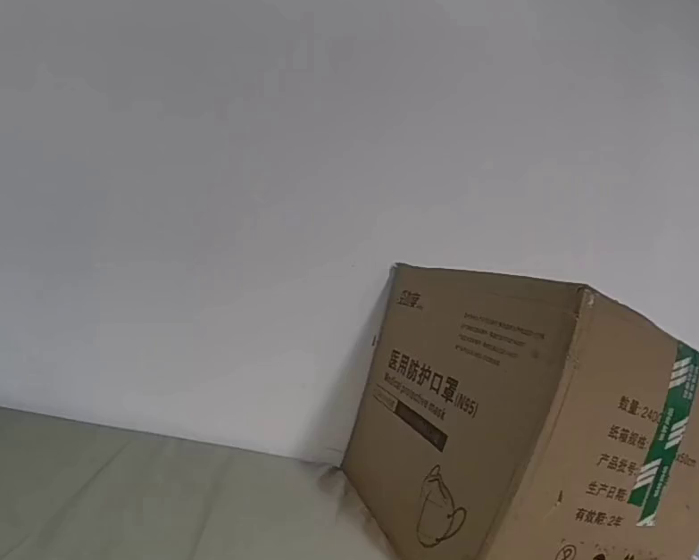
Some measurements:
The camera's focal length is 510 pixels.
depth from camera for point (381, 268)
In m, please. 1.173 m
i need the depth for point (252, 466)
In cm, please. 99.4 cm
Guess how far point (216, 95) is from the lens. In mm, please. 1049 mm
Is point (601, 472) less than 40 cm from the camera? No
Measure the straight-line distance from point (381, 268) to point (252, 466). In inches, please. 20.7 in
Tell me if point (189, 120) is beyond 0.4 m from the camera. Yes
